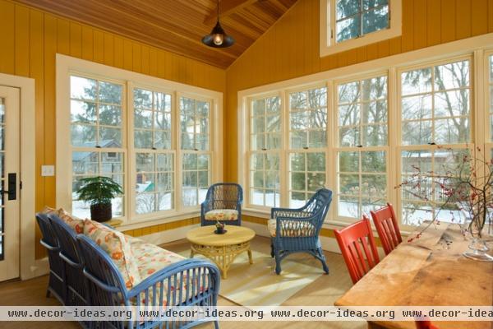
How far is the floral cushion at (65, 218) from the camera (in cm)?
208.5
